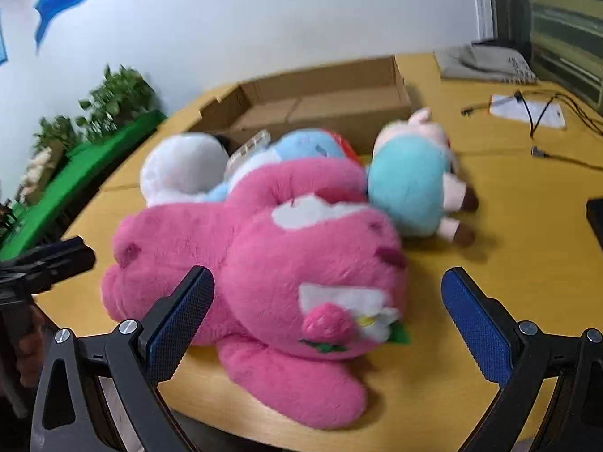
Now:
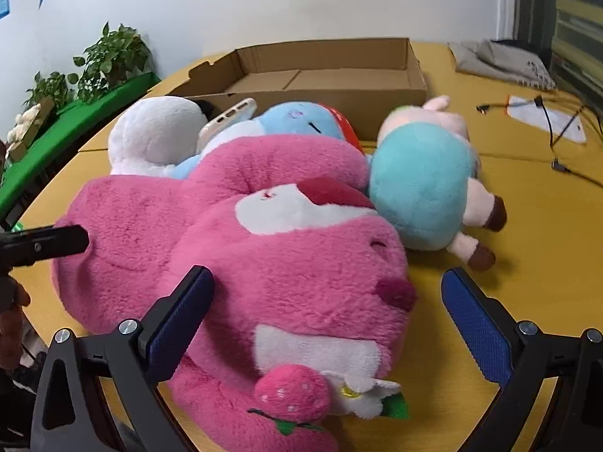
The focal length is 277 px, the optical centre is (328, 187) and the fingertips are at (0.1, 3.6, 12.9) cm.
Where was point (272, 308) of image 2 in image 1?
[308, 272]
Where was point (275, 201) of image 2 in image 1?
[300, 207]
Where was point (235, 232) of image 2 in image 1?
[274, 231]
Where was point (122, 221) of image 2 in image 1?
[182, 235]
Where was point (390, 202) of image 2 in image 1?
[384, 199]
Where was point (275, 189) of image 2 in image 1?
[298, 199]
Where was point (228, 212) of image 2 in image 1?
[266, 218]
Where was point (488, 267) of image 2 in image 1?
[470, 243]
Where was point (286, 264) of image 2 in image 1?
[313, 244]
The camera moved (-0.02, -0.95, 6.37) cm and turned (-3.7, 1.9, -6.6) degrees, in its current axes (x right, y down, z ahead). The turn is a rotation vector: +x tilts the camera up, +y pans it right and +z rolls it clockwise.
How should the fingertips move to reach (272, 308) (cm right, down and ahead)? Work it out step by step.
Same point in image 1: (308, 272)
Lens distortion: too large to triangulate
Depth by eye ~ 10.1 cm
Right of the camera ~ -2.2 cm
Down from the camera ~ 4.8 cm
Offset = (right, down, depth) - fingertips = (-2.2, 4.8, 10.1) - (0.1, 3.6, 12.9) = (-2.3, 1.2, -2.8) cm
Between the fingers? maybe
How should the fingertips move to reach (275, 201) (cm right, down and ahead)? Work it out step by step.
Same point in image 1: (300, 207)
Lens distortion: small
With the camera's turn undone = (300, 207) rotated by (3.7, -1.9, 6.6) degrees = (290, 185)
Disparity in y = 185 - 201 = -16 px
Pixels from centre = 185 - 187 = -2 px
Depth = (focal length * move down - pixels from centre * move ahead) / disparity = (277 * (-0.95) - (-2) * 6.37) / (-16) = (-263.15 - (-12.74)) / (-16) = -250.41 / (-16) = 15.7 cm
Right of the camera = (x - centre x) * depth / focal length = (275 - 328) * 15.7 / 277 = -3.0 cm
Down from the camera = (y - centre y) * depth / focal length = (201 - 187) * 15.7 / 277 = 0.8 cm
Offset = (right, down, depth) - fingertips = (-3.0, 0.8, 15.7) - (0.1, 3.6, 12.9) = (-3.1, -2.8, 2.8) cm
Between the fingers? no
